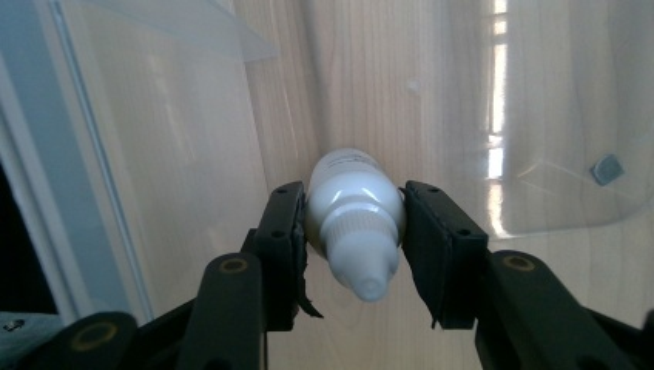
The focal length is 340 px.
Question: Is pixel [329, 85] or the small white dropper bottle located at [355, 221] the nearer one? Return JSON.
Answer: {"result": "small white dropper bottle located at [355, 221]"}

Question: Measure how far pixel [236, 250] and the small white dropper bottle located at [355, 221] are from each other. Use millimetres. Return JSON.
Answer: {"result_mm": 100}

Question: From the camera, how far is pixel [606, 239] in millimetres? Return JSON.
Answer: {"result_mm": 153}

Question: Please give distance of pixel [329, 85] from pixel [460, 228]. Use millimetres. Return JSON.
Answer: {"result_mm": 90}

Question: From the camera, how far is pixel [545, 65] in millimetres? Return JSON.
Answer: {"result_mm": 135}

